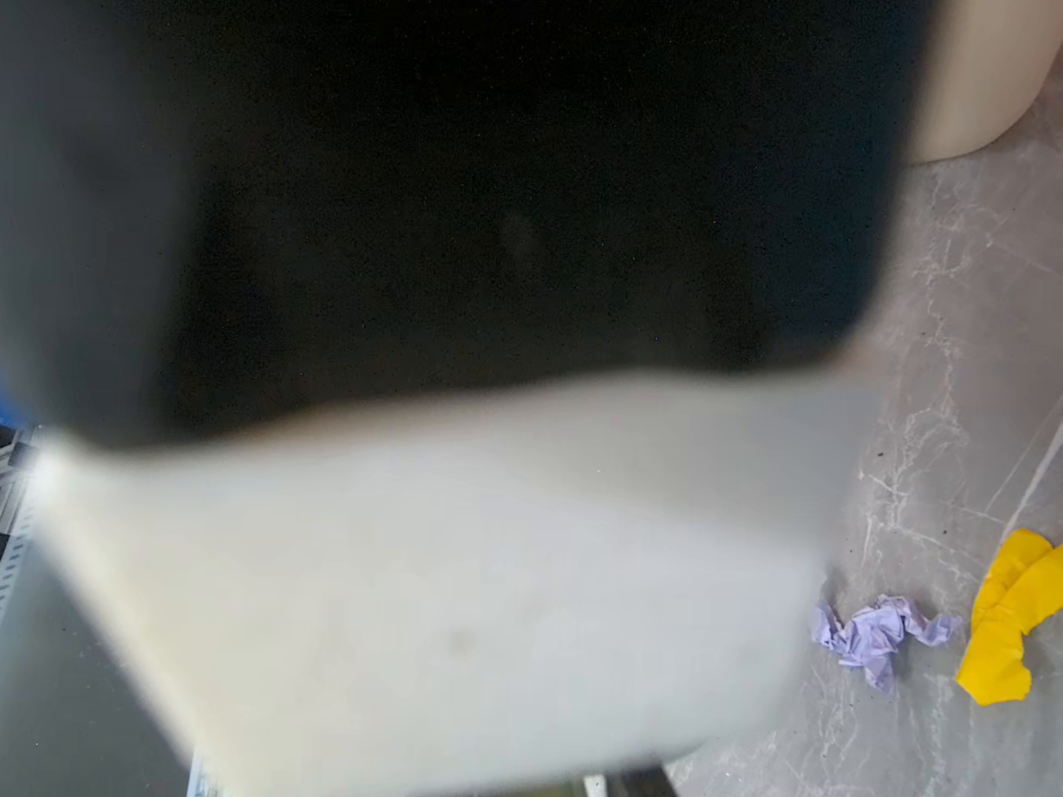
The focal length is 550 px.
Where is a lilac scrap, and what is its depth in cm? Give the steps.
Pixel: (866, 641)
Edges: (848, 666), (904, 597)
Size in the image = √((904 − 848)² + (666 − 597)²) = 89 px
True size ≈ 4.1 cm
Depth = focal length × true size ÷ size in the image = 550 × 4.1 ÷ 89 = 25.3 cm
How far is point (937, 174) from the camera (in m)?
0.364
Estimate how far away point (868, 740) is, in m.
0.263
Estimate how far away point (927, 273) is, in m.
0.340
